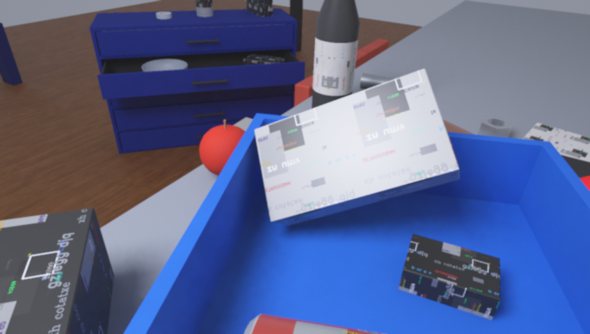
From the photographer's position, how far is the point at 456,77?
2.570 ft

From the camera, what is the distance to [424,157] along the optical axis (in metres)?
0.316

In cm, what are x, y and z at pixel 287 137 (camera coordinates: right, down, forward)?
(-0.7, -2.7, 36.5)

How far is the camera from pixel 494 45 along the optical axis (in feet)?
3.278

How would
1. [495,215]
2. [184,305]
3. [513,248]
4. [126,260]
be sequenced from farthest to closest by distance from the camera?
[495,215] > [513,248] > [126,260] > [184,305]

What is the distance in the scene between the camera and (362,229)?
1.264 feet

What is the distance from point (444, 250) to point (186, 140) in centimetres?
180.0

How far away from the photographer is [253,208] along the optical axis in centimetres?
40.9

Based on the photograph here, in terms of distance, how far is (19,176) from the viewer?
1750 mm

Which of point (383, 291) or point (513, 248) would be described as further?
point (513, 248)

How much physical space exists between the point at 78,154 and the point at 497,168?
1967 millimetres

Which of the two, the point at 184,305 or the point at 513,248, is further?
the point at 513,248

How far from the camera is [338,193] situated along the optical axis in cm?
33.5

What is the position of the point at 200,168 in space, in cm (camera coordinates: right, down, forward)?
(-11.3, 0.2, 47.5)

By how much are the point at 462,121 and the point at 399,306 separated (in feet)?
1.282

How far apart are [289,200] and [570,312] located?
237 millimetres

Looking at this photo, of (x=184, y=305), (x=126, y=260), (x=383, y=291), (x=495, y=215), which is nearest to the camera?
(x=184, y=305)

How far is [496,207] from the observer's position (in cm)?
42.2

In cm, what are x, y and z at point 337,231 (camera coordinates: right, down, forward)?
(4.1, 6.2, 38.2)

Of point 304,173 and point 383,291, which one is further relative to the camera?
point 304,173

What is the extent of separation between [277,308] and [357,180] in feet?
0.394

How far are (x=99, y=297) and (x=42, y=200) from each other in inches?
63.10

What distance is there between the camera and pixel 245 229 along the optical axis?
380 mm
